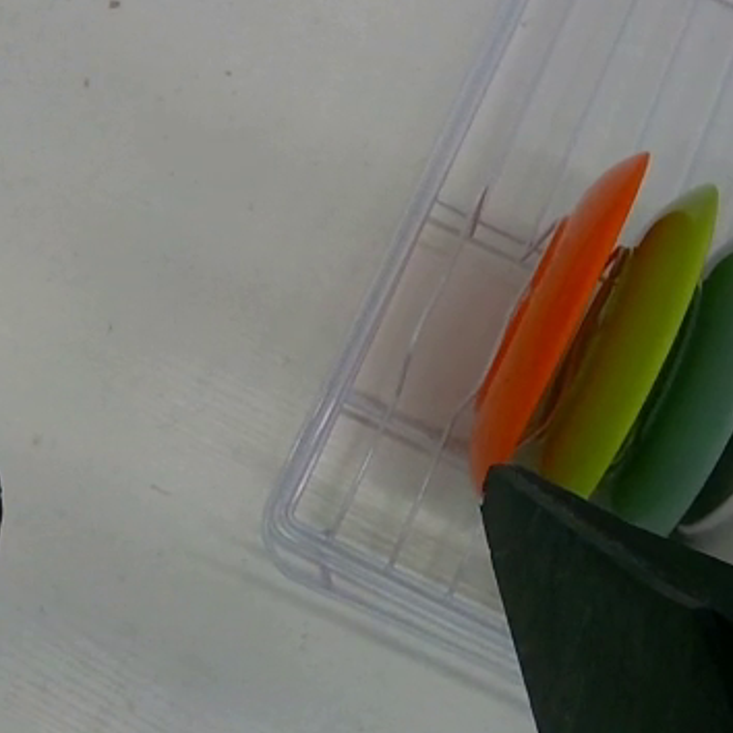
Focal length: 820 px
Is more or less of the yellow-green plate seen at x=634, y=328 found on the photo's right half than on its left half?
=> more
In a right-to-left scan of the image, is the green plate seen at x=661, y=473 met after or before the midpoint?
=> before
